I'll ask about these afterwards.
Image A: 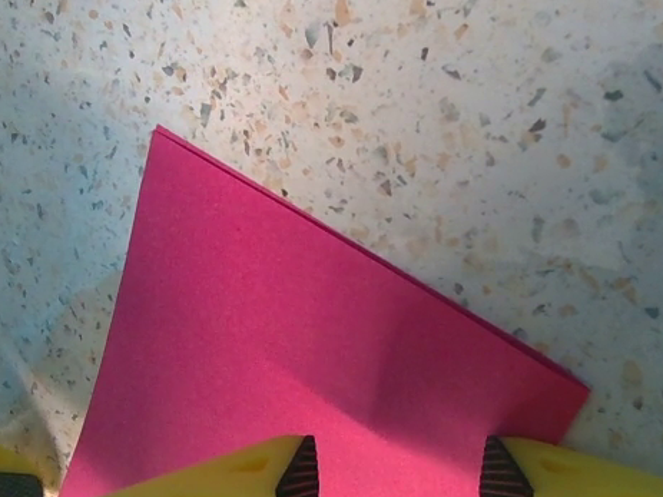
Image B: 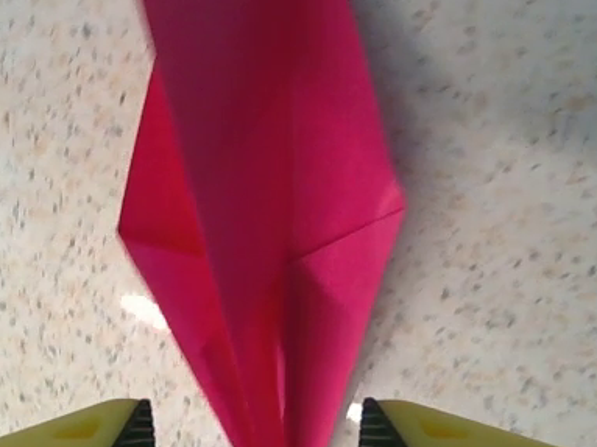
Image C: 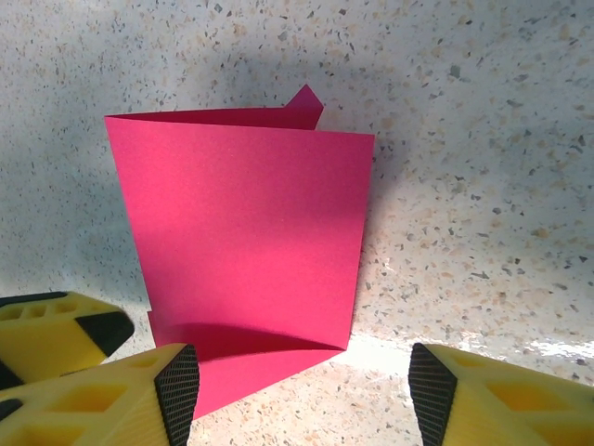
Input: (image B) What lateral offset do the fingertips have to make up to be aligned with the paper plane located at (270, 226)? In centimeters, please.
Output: right by 0.5 cm
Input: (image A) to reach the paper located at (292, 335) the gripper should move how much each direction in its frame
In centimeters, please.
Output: left by 2.1 cm / up by 1.1 cm / forward by 2.1 cm
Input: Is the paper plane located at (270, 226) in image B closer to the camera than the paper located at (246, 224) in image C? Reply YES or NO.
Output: NO
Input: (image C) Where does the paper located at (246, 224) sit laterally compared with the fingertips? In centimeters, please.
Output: left by 2.1 cm
